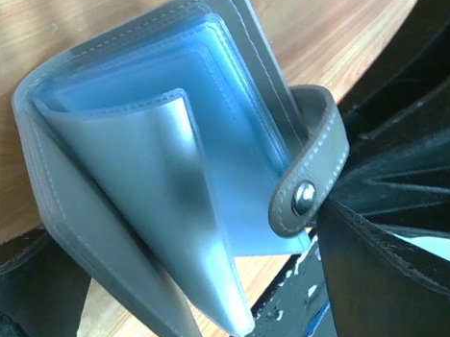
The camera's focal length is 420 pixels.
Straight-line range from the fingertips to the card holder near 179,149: 2 inches.
